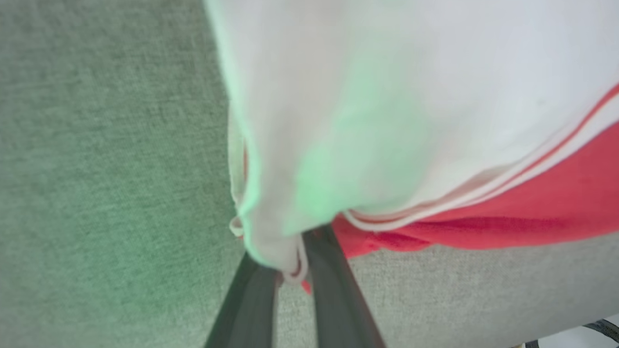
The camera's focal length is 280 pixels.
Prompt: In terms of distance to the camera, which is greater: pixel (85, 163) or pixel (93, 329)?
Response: Pixel (93, 329)

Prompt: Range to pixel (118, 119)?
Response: Approximately 63 millimetres

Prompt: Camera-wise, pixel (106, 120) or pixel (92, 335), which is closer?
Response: Pixel (106, 120)

